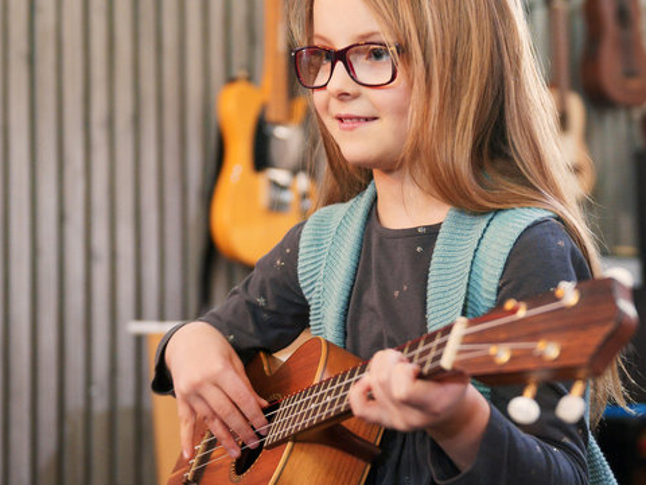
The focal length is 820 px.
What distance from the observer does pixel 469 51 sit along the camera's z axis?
2.84ft

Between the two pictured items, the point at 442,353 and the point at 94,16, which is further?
the point at 94,16

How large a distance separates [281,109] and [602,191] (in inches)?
68.4

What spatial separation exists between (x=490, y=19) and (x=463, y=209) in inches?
8.1

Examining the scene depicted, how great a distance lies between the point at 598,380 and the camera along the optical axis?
0.89m

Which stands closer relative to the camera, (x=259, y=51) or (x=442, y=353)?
(x=442, y=353)

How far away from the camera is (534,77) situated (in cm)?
93

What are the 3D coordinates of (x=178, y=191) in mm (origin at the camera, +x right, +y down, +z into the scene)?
(-473, -165, 2686)

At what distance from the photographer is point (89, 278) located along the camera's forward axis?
253cm

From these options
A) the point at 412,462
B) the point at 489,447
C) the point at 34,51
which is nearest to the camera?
the point at 489,447

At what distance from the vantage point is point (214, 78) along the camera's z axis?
109 inches

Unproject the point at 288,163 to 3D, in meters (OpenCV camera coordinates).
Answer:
(-0.11, -0.25, 2.59)

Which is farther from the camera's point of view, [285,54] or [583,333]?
[285,54]

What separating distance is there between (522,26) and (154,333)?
1474 millimetres

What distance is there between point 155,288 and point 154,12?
899 mm

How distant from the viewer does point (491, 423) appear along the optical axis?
0.65 m

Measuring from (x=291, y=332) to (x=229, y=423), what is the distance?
171mm

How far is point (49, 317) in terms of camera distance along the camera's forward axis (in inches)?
97.0

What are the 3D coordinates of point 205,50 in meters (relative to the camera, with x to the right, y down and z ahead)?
(-0.40, -0.65, 2.76)

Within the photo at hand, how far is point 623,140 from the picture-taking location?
3664mm

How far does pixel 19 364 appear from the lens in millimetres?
2424

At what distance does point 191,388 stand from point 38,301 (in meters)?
1.60

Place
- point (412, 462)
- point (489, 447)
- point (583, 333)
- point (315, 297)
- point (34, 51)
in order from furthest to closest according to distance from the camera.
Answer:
point (34, 51), point (315, 297), point (412, 462), point (489, 447), point (583, 333)
